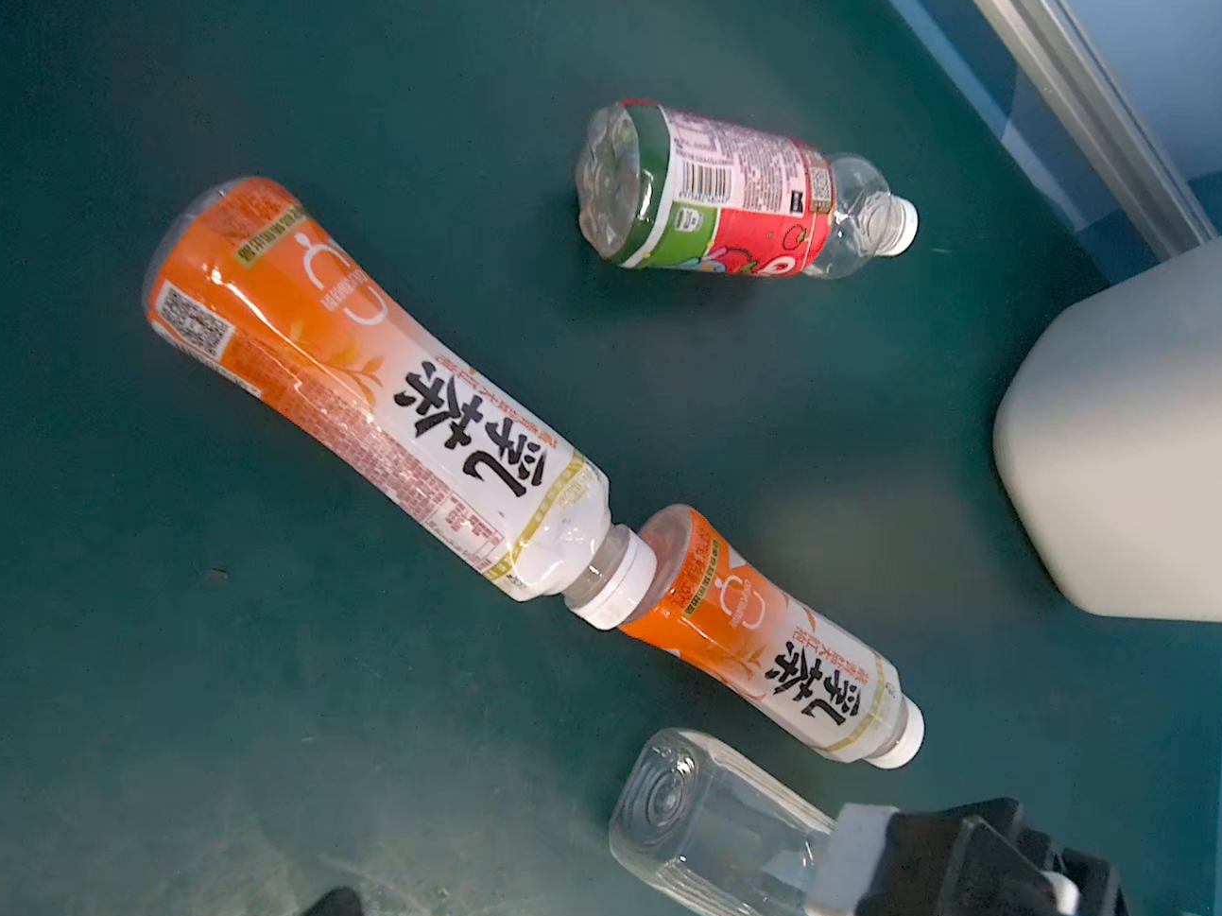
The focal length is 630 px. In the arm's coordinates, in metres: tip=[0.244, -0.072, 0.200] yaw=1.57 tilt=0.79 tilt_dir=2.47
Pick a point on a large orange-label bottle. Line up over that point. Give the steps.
Large orange-label bottle: at (378, 386)
Going straight down, the gripper lands at: (415, 731)
Offset right in the image ≈ -0.027 m
Offset up in the image ≈ 0.112 m
Image right, in the arm's axes = (cos(yaw), sin(yaw)) = (cos(1.57), sin(1.57)) = (0.001, 1.000)
Image up, in the arm's axes = (-sin(yaw), cos(yaw)) = (-1.000, 0.001)
Move = offset right × image right + offset up × image up = -0.027 × (0.001, 1.000) + 0.112 × (-1.000, 0.001) = (-0.112, -0.027) m
Target = tip + move = (0.244, -0.072) + (-0.112, -0.027) = (0.132, -0.099) m
Length of the move = √((-0.112)² + (-0.027)²) = 0.115 m
Lined up to begin with (within 0.02 m)? 0.115 ≥ 0.02, so no
